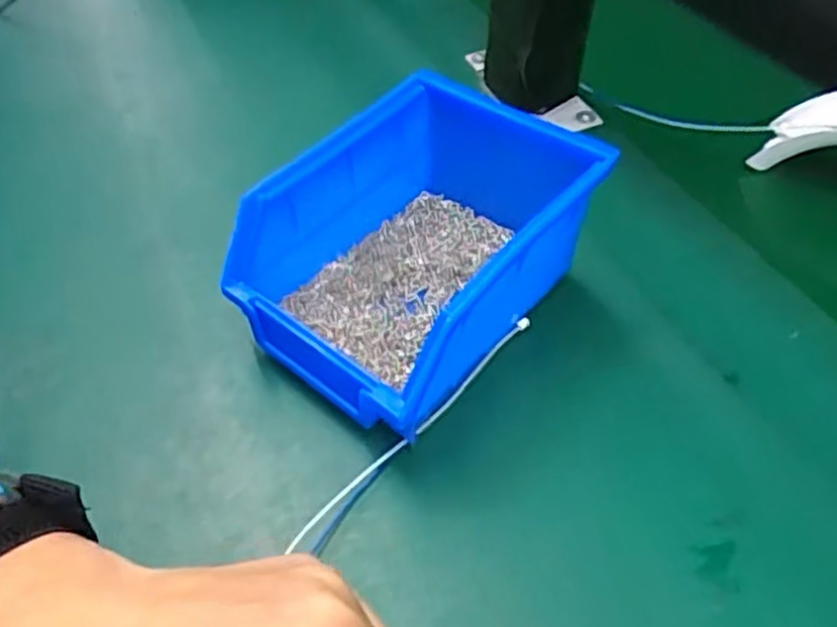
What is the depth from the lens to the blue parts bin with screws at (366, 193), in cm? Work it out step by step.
Opposite edges: (556, 124), (308, 388)
True size across the view ≈ 16.1 cm
Apparent size = √((556 − 308)² + (388 − 124)²) = 362 px
Focal length ≈ 770 px
Depth = focal length × true size / apparent size = 770 × 16.1 / 362 = 34.2 cm
